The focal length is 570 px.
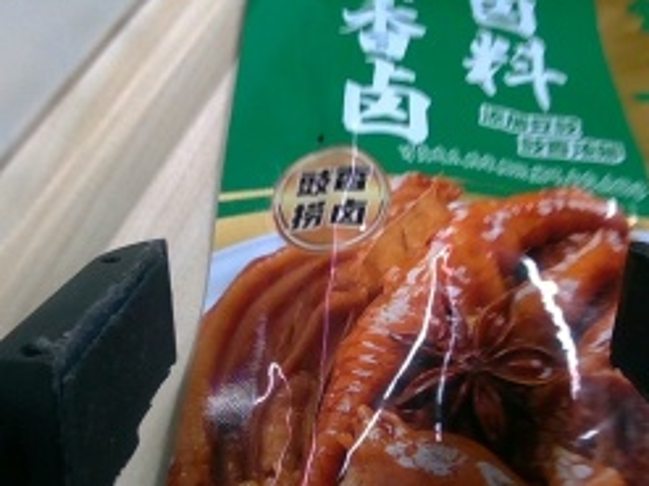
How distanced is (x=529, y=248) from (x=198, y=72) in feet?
0.306

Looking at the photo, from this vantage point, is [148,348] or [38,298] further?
[38,298]

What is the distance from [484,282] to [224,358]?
55 millimetres

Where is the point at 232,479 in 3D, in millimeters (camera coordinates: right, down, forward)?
(-16, 42, 103)

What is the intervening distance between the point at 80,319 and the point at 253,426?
0.047 metres

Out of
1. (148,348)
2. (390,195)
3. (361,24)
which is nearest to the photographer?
(148,348)

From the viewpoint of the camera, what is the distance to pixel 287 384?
0.358ft

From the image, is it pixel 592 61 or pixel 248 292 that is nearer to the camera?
pixel 248 292

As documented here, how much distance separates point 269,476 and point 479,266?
0.192ft

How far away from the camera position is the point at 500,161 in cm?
13.3

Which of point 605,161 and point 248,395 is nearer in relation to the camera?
point 248,395

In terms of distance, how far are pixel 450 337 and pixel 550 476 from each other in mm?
31

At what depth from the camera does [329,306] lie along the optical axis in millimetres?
114

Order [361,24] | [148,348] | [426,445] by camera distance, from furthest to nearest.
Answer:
[361,24], [426,445], [148,348]

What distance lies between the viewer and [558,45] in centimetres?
15.7

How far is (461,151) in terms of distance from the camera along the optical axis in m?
0.133

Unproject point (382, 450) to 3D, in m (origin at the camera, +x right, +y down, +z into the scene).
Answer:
(0.010, 0.037, 0.103)

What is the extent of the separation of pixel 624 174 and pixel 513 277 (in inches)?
1.75

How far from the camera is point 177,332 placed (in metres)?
0.119

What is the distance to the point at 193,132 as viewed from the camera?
0.461 feet

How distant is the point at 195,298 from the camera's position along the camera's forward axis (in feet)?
0.402

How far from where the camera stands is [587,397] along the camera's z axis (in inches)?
4.25

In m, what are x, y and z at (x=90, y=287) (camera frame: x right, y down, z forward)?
(-0.031, 0.006, 0.077)
